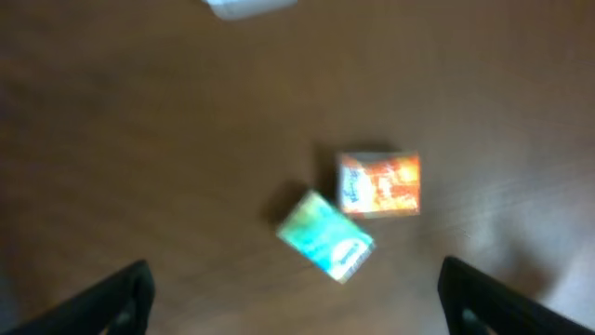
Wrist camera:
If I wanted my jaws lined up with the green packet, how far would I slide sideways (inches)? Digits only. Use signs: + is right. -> +0.7
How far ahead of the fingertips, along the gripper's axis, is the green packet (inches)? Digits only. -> 6.0
